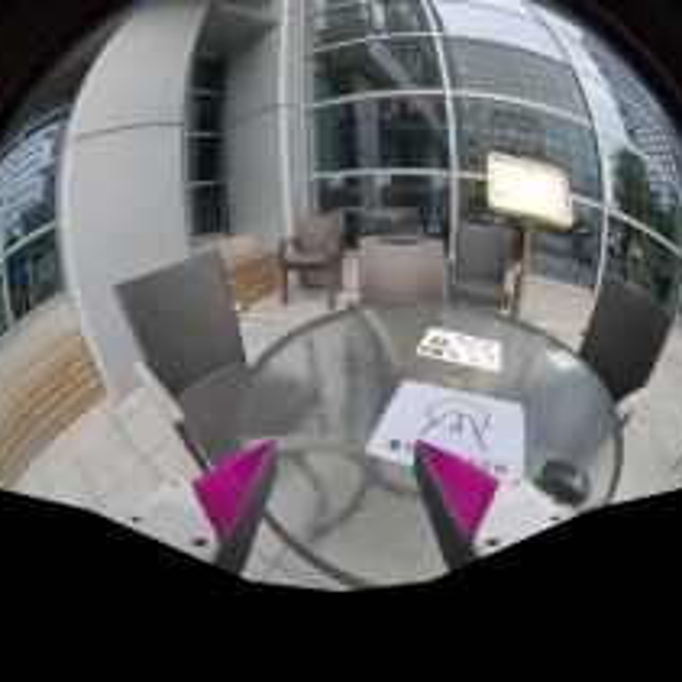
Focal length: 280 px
### I want to know how far the surface at (528, 140) is from the camera. Reply in plain English.
Relative to the camera, the surface at (528, 140) sits at a depth of 1.81 metres.

### I want to know how far the surface at (198, 337) is from the camera. Reply in plain English.
Relative to the camera, the surface at (198, 337) sits at a depth of 1.14 metres.

### I want to know how far the surface at (486, 276) is from the camera. Reply in plain English.
Relative to the camera, the surface at (486, 276) sits at a depth of 2.42 metres.

### I want to know how far the surface at (111, 386) is from the camera. Reply in plain English.
Relative to the camera, the surface at (111, 386) sits at a depth of 1.60 metres.

